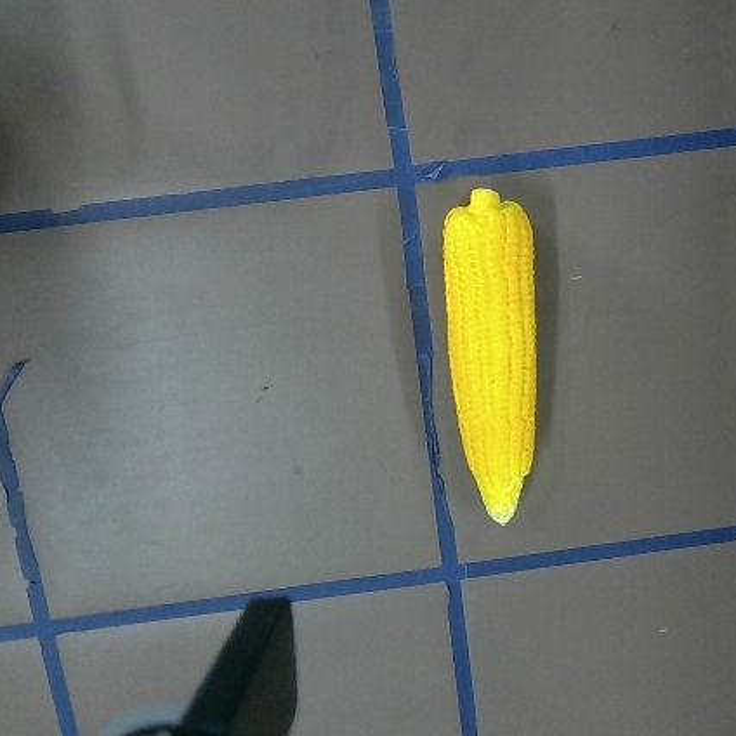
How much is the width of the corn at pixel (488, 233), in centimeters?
5cm.

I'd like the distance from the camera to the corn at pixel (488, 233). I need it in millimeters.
410mm.

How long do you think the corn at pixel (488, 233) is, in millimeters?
187mm.

